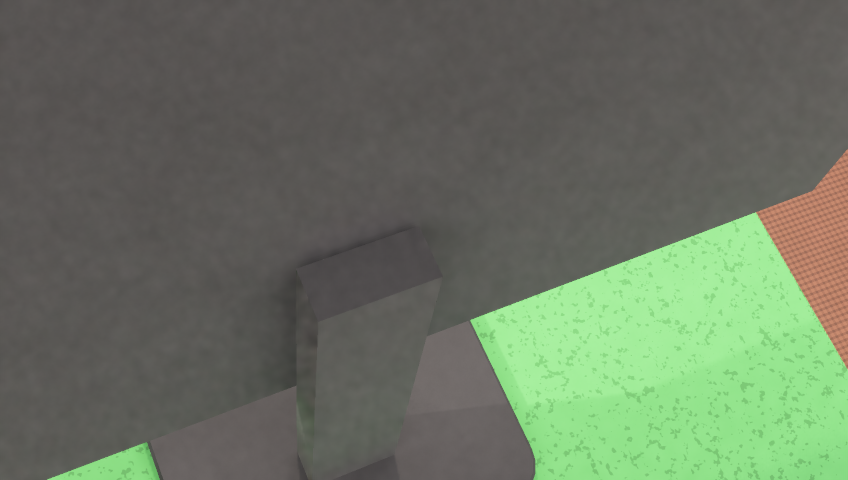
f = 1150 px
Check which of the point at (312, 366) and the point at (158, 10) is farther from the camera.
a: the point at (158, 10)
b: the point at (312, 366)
b
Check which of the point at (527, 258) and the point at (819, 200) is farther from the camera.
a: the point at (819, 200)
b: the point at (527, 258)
a
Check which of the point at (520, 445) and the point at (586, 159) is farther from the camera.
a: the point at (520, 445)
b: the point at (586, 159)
a
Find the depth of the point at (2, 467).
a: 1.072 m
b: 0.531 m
b
